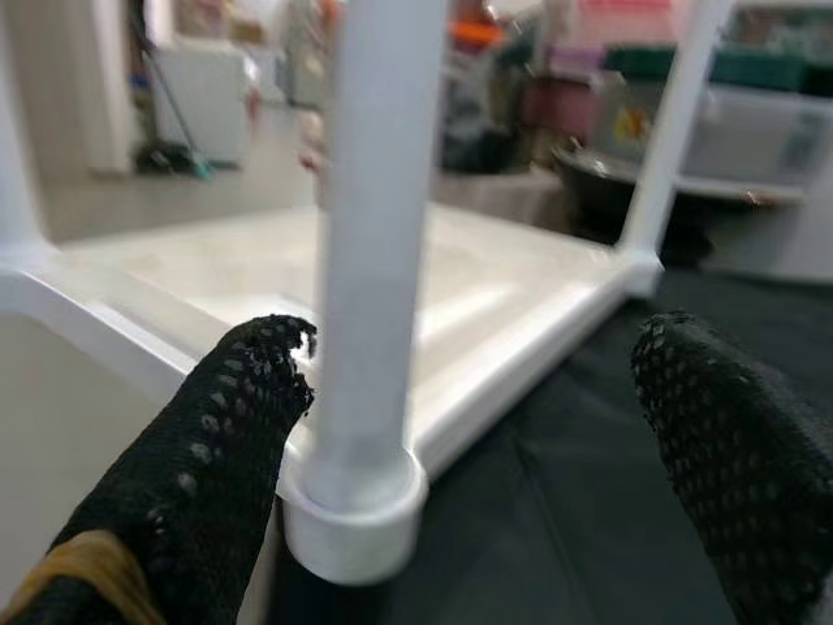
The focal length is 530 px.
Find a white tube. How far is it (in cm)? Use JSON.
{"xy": [652, 202], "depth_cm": 57.5}
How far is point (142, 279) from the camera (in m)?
0.38
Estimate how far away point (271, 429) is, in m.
0.08
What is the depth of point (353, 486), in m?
0.18
